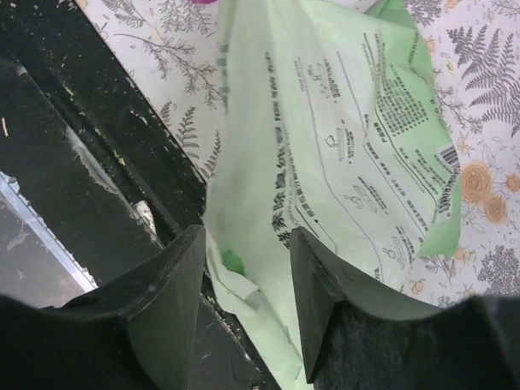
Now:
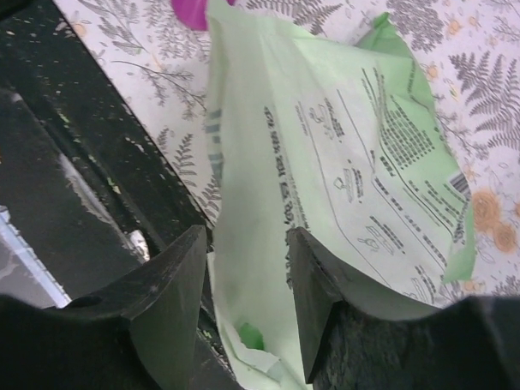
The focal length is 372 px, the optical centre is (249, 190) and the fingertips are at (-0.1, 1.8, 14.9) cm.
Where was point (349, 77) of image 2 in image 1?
[350, 41]
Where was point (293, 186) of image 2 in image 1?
[286, 136]
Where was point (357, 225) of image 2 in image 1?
[345, 183]
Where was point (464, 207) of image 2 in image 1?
[452, 178]
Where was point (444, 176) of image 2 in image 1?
[434, 147]
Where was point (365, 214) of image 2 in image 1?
[353, 174]
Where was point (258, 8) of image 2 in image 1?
out of view
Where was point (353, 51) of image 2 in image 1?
[357, 15]
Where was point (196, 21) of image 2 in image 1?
out of view
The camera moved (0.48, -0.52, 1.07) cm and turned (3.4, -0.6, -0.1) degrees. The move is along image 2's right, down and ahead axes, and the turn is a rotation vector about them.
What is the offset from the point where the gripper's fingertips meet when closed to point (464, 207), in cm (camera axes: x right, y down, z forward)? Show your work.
In image 1: (452, 178)
Lens distortion: small
With the camera's turn undone = (452, 178) rotated by (-3.4, 0.6, 0.1) degrees = (457, 200)
Disparity in x = 457 - 464 = -7 px, too small to triangulate
Depth ~ 29.0 cm
Right of the camera ~ 17.0 cm
Down from the camera ~ 1.4 cm
From the fingertips = (right, down, depth) - fingertips = (17.0, 1.4, 29.0) - (-0.1, 1.8, 14.9) = (17.1, -0.4, 14.1) cm
Would closing now pinch that exact spot? no
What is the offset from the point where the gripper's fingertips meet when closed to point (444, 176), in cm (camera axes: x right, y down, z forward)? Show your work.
In image 1: (434, 147)
Lens distortion: small
With the camera's turn undone = (434, 147) rotated by (-3.4, 0.6, 0.1) degrees = (438, 169)
Disparity in y = 169 - 176 = -7 px, too small to triangulate
Depth ~ 29.2 cm
Right of the camera = (x - centre x) * depth / focal length = (444 - 249) * 29.2 / 372 = 15.3 cm
Down from the camera = (y - centre y) * depth / focal length = (176 - 190) * 29.2 / 372 = -1.1 cm
From the fingertips = (right, down, depth) - fingertips = (15.3, -1.1, 29.2) - (-0.1, 1.8, 14.9) = (15.4, -2.9, 14.3) cm
Would closing now pinch that exact spot? no
